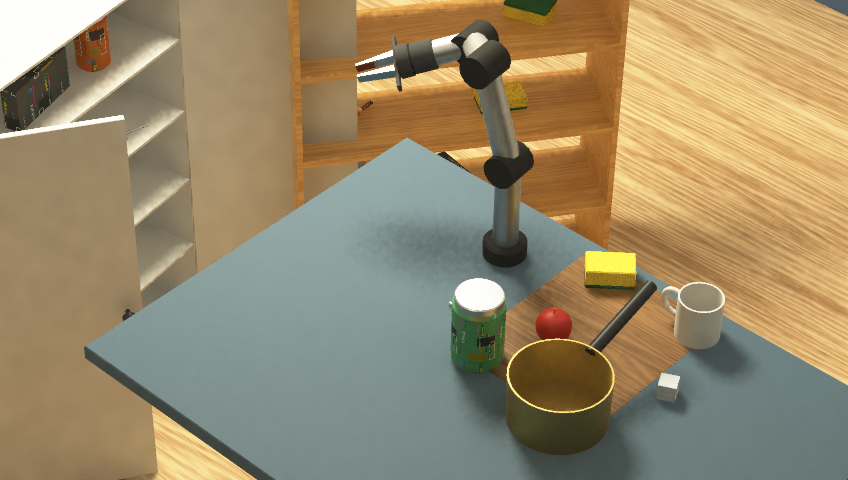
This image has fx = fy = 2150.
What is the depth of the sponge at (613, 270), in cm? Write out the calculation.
Real span ≈ 8.7 cm
Edge pixels: (584, 269), (635, 271)
Apparent span = √((635 − 584)² + (271 − 269)²) = 51 px
Distance from the camera = focal length × real span ÷ apparent span = 2150 × 8.7 ÷ 51 = 366.8 cm
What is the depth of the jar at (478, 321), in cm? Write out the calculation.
Real span ≈ 15.2 cm
Edge pixels: (476, 371), (480, 279)
Apparent span = √((480 − 476)² + (371 − 279)²) = 92 px
Distance from the camera = focal length × real span ÷ apparent span = 2150 × 15.2 ÷ 92 = 355.2 cm
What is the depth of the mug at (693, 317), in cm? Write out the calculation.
Real span ≈ 10.7 cm
Edge pixels: (693, 283), (693, 347)
Apparent span = 347 − 283 = 64 px
Distance from the camera = focal length × real span ÷ apparent span = 2150 × 10.7 ÷ 64 = 359.5 cm
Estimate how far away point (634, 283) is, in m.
3.670
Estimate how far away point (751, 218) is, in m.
5.135
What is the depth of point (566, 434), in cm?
334.4
